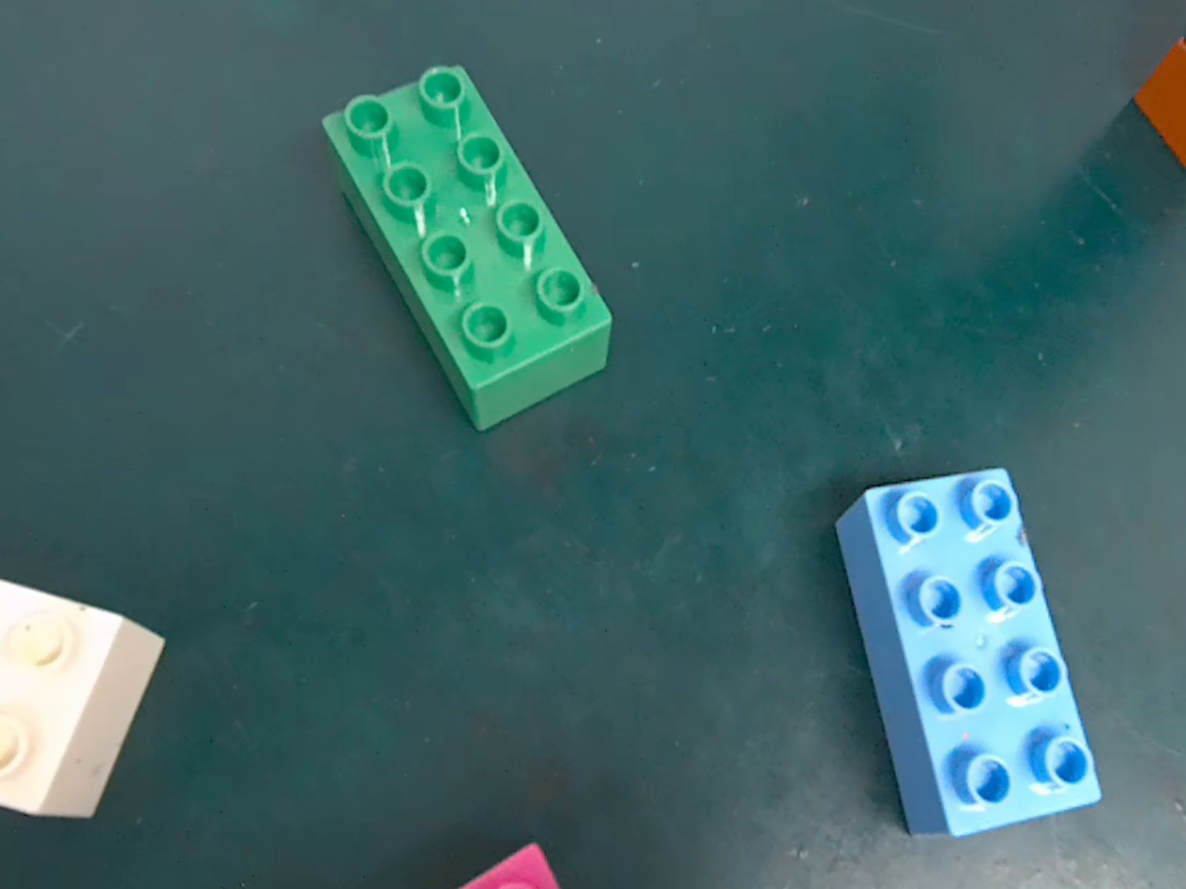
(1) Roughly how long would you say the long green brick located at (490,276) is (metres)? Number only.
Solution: 0.066
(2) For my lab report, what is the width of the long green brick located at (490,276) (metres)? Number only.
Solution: 0.032
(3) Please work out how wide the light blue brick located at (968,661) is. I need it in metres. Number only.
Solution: 0.035
